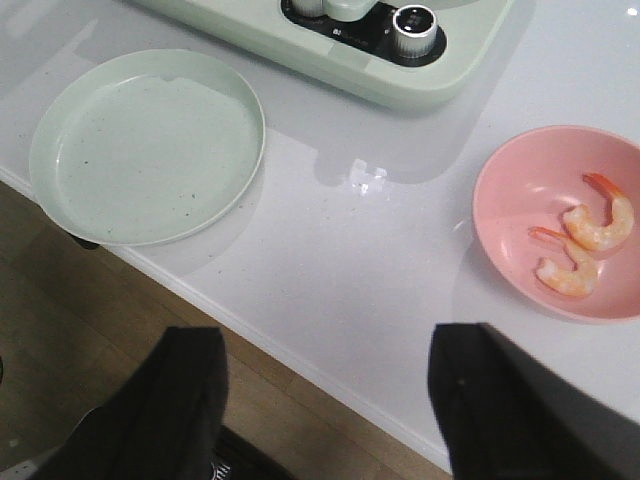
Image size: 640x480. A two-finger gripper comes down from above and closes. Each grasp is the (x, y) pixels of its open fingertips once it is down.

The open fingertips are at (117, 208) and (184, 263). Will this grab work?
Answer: No

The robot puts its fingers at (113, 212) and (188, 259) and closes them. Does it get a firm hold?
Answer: No

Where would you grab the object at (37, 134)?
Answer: [[225, 112], [264, 92]]

